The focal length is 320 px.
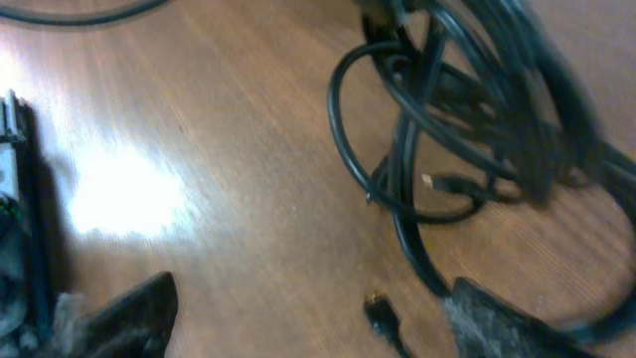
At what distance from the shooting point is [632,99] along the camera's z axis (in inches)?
9.53

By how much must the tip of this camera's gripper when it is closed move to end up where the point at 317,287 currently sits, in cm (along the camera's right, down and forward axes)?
(0.2, 3.9, 12.3)

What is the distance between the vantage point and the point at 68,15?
1.660ft

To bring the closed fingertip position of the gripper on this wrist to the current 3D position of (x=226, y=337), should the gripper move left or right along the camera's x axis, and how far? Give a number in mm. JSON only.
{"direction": "left", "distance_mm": 59}

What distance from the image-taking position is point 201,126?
0.319 metres

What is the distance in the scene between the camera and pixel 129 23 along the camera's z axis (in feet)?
1.492

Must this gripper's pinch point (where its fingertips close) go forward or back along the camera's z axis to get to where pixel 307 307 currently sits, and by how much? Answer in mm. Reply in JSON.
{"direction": "forward", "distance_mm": 117}

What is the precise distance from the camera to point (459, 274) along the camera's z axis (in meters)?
0.204

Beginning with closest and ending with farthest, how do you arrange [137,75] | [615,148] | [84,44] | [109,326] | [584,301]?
[109,326] → [584,301] → [615,148] → [137,75] → [84,44]

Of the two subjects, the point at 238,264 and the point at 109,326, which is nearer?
the point at 109,326

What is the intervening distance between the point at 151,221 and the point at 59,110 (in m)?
0.229

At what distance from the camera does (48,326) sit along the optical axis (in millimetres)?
229

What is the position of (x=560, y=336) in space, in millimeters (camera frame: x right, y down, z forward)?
(137, 88, 177)

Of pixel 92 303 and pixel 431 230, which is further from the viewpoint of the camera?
pixel 92 303

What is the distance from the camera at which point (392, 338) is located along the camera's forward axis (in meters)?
0.193

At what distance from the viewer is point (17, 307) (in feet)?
0.713

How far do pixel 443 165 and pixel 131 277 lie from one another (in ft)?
0.839

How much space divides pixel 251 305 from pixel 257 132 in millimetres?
152

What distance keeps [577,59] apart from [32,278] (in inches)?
18.64

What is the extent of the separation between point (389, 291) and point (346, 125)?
14.3cm

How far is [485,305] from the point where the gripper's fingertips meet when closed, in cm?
4.5

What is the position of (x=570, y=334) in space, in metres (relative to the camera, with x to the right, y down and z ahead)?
(0.142, 0.087, 0.177)

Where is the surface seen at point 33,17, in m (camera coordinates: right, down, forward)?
(-0.459, -0.261, 0.522)

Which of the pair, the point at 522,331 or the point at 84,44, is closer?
the point at 522,331

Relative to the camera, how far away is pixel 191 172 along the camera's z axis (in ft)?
0.954

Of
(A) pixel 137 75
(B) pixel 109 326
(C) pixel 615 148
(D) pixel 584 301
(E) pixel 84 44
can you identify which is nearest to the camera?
(B) pixel 109 326

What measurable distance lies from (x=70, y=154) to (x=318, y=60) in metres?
0.279
